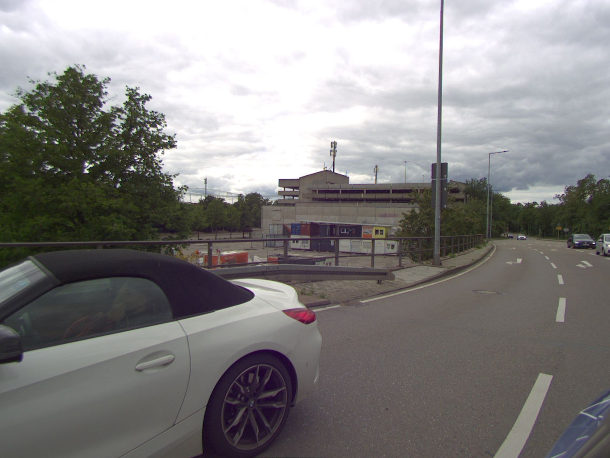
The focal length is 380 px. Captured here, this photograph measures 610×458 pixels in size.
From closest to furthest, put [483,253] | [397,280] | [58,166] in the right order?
[397,280] < [58,166] < [483,253]

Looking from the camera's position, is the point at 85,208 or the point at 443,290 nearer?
the point at 443,290

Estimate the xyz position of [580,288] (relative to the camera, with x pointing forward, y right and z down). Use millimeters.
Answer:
(10216, 7164, 1491)

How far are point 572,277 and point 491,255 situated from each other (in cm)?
1079

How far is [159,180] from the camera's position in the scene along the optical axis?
18303 mm

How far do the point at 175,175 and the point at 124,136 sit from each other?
3.05m

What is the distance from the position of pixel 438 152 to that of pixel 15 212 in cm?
1768

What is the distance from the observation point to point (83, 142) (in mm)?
15538

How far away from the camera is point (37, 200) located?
44.1 feet

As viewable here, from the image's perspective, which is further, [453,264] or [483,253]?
[483,253]

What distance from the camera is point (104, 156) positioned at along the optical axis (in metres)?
15.8

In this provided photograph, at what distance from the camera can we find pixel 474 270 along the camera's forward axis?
14678 millimetres

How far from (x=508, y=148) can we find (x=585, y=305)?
151ft

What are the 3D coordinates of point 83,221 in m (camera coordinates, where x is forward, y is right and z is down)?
(17.49, -10.50, -0.35)

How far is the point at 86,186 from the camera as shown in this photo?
13785mm

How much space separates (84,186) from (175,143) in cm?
456

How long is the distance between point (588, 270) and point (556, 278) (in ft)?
13.0

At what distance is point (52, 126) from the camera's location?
14829mm

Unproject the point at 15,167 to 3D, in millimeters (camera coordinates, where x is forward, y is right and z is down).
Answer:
(14305, -11352, -2321)

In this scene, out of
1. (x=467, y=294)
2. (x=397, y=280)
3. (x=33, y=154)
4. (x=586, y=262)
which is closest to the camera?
(x=467, y=294)

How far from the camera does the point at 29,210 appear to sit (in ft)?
52.3

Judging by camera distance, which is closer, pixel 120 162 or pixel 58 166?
pixel 58 166

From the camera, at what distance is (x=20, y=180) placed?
13.4 meters
